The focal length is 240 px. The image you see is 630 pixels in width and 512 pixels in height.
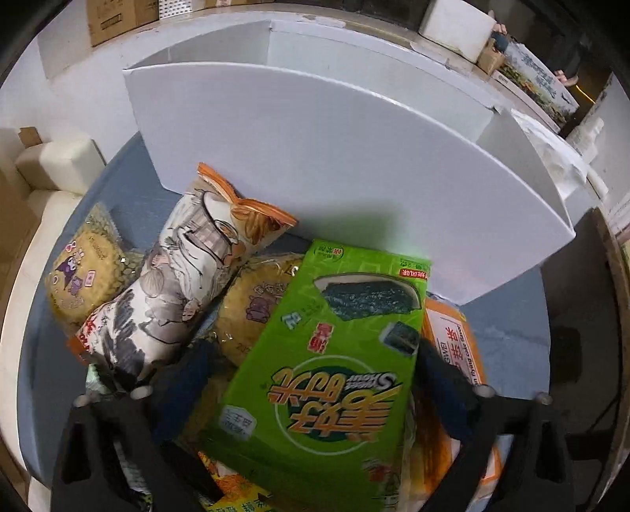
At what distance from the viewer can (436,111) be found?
203 mm

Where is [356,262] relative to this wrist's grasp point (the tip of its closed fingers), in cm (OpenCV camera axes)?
(2.5, -4.2, 0.7)

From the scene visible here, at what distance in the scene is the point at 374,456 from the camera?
67 millimetres

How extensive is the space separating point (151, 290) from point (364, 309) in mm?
103

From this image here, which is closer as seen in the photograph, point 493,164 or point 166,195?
point 493,164

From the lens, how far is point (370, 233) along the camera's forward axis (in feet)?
0.469

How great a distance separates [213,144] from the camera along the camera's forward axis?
0.388 feet

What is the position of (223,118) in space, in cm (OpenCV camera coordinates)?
(-4.4, -7.8, 9.9)

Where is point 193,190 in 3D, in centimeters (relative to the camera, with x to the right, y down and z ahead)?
(-6.9, -4.9, 12.5)

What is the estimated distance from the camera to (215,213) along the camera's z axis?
117mm

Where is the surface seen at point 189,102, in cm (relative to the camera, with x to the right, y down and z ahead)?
(-6.3, -9.0, 9.3)

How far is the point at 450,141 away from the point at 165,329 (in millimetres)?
150

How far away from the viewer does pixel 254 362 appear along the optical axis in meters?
0.098

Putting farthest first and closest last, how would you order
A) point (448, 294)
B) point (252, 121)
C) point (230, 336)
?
1. point (448, 294)
2. point (230, 336)
3. point (252, 121)

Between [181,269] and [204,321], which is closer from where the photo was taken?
[181,269]

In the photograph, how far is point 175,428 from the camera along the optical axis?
0.064m

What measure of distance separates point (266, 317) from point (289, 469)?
0.082m

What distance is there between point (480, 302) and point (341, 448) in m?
0.187

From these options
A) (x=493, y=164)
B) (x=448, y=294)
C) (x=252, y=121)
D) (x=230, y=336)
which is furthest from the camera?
(x=448, y=294)

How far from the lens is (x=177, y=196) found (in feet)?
0.587

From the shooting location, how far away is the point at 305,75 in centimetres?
7.0

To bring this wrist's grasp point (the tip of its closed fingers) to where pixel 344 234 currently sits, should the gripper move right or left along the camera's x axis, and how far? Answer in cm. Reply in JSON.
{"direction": "right", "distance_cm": 2.1}

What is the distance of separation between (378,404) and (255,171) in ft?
0.436

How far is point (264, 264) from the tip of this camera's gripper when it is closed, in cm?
5.3

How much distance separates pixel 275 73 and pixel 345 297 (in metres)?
0.108

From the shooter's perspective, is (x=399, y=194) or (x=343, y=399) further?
(x=399, y=194)

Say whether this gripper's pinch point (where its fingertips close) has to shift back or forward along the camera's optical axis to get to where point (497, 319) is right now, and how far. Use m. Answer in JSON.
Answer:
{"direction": "forward", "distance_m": 0.049}
